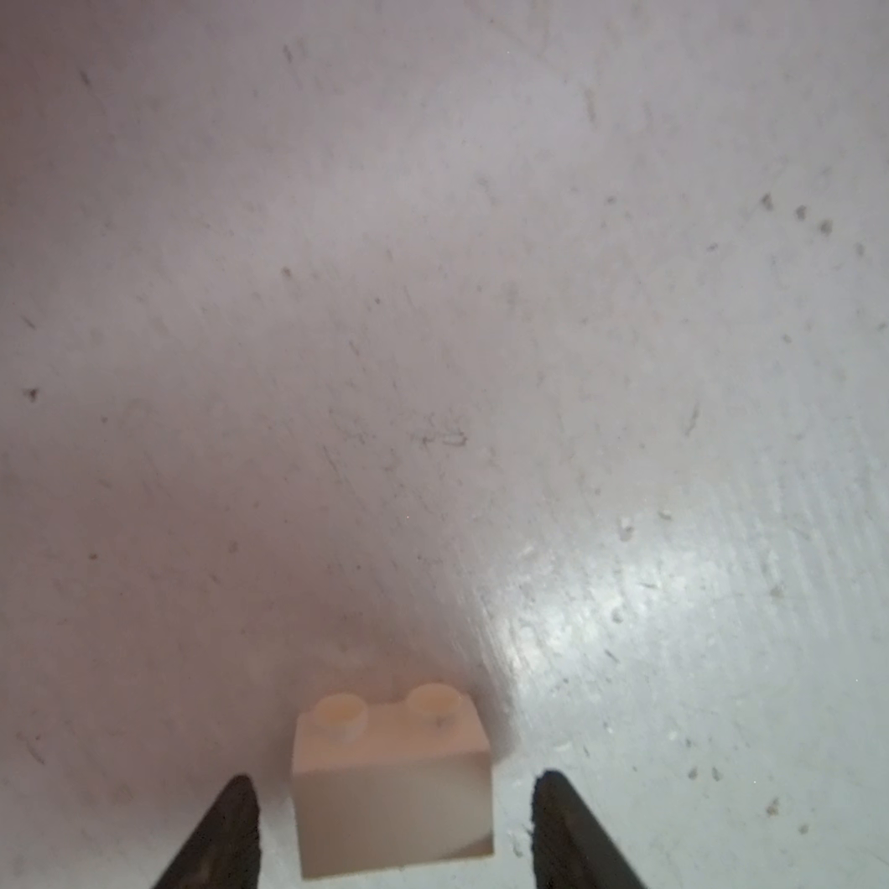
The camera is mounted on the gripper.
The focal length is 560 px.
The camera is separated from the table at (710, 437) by 97 mm.
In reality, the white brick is 32 mm wide.
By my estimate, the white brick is 91 mm from the camera.
